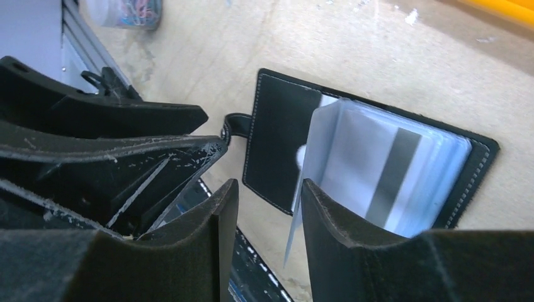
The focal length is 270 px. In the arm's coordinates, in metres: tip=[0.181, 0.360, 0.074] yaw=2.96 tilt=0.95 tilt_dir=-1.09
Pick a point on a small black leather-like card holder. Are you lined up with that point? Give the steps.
Small black leather-like card holder: pixel (275, 128)
Spot straight below the gripper: (319, 166)
Gap right in the image ≈ -0.042 m
Gap up in the image ≈ 0.023 m
Image right, in the arm's axes = (cos(yaw), sin(yaw)) = (cos(2.96), sin(2.96)) = (-0.984, 0.181)
Image up, in the arm's axes = (-sin(yaw), cos(yaw)) = (-0.181, -0.984)
Move = gap right × image right + gap up × image up = -0.042 × (-0.984, 0.181) + 0.023 × (-0.181, -0.984) = (0.037, -0.030) m
New position = tip + move = (0.181, 0.360) + (0.037, -0.030) = (0.218, 0.330) m
Length of the move = √(0.037² + (-0.030)²) = 0.048 m
Lined up (within 0.02 m)? 0.048 ≥ 0.02, so no
